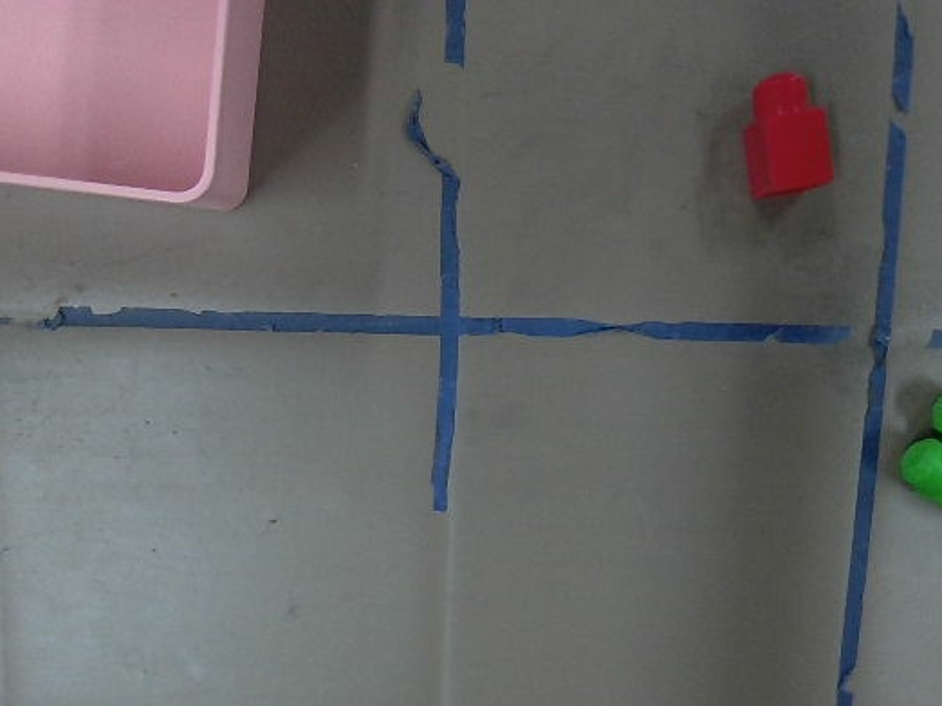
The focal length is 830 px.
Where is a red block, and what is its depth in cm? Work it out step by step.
Position in the image: (789, 139)
Endpoints: (778, 75), (793, 191)
Apparent span = √((793 - 778)² + (191 - 75)²) = 117 px
True span ≈ 6.0 cm
Distance from the camera = focal length × true span / apparent span = 830 × 6.0 / 117 = 42.6 cm
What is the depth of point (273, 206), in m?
0.44
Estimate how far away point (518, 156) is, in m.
0.44
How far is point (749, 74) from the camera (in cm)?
44.0
